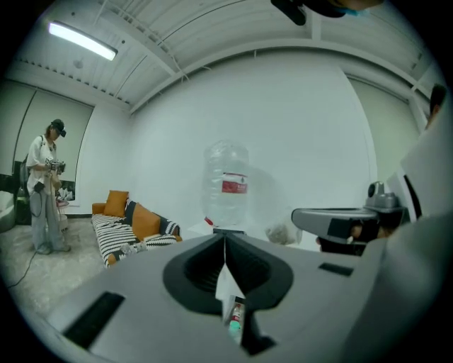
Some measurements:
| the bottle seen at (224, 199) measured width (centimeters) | 24 |
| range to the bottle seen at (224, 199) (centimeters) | 52 |
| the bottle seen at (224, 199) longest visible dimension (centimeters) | 45 |
